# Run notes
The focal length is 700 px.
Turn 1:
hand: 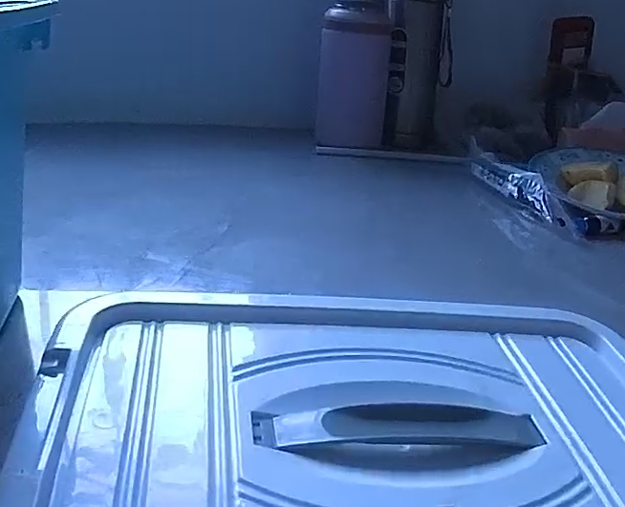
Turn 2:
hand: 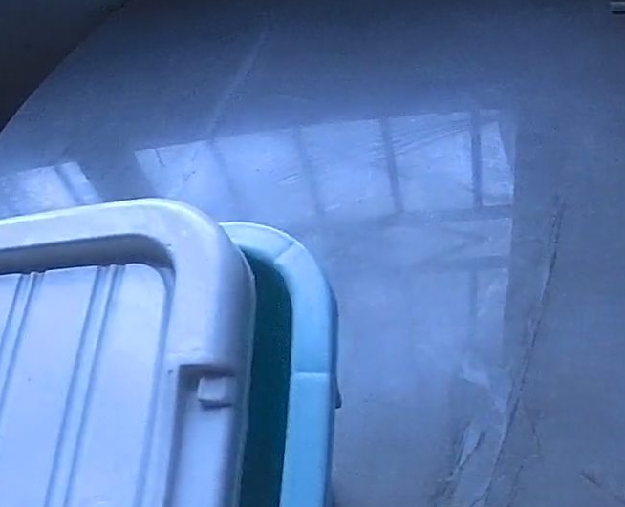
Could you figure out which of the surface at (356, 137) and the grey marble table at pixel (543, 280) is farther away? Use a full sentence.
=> From the camera's viewpoint, the farther of the surface at (356, 137) and the grey marble table at pixel (543, 280) is the surface at (356, 137).
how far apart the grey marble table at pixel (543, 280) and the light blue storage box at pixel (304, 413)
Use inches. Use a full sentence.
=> The grey marble table at pixel (543, 280) and the light blue storage box at pixel (304, 413) are 9.0 inches apart.
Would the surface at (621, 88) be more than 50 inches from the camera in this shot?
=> Nope.
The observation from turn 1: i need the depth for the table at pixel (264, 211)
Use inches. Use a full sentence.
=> The estimated depth of the table at pixel (264, 211) from the camera is 23.0 inches.
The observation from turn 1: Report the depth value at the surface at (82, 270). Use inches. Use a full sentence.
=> The distance from the camera to the surface at (82, 270) is 17.3 inches.
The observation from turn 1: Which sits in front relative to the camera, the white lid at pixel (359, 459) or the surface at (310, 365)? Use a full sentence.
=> Of the white lid at pixel (359, 459) and the surface at (310, 365), the lower depth value goes to the white lid at pixel (359, 459).
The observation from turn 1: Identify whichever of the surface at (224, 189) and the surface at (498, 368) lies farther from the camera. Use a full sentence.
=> Between the surface at (224, 189) and the surface at (498, 368), the more distant from the lens is the surface at (224, 189).
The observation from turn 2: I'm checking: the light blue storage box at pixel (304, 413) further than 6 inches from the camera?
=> Yep.
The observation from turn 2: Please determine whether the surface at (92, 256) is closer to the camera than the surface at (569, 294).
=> Yep.
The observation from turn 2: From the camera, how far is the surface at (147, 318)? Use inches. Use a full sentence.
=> Relative to the camera, the surface at (147, 318) sits at a depth of 8.5 inches.
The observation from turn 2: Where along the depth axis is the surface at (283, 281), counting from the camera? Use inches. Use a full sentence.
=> The range from the camera to the surface at (283, 281) is 8.9 inches.
